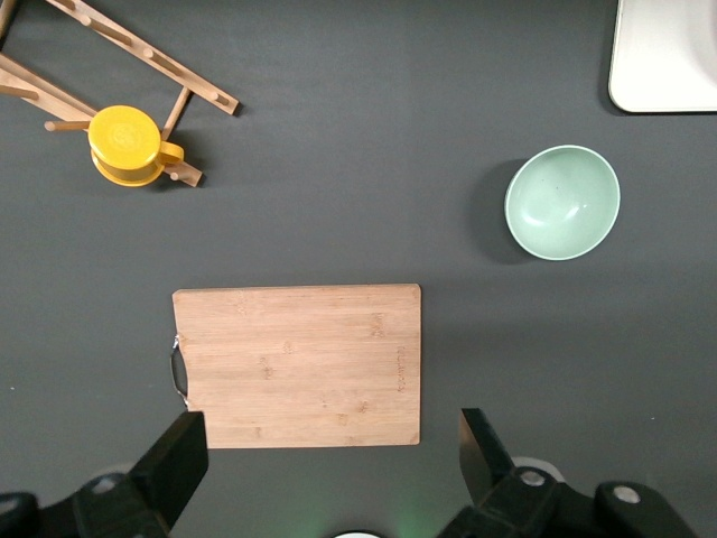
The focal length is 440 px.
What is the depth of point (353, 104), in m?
0.530
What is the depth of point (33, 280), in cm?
58.1
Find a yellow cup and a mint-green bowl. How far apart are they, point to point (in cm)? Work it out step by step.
Yellow cup: pixel (128, 142), depth ≈ 44.2 cm
Mint-green bowl: pixel (561, 203), depth ≈ 54.4 cm
Difference in the image plane ≈ 49.4 cm
Depth difference = 54.4 − 44.2 = 10.2 cm
Straight-line distance = √(difference in the image plane² + depth difference²) = √(49.4² + 10.2²) = 50.4 cm
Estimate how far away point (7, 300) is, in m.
0.587
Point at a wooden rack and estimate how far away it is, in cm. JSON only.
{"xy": [199, 83], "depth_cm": 49.8}
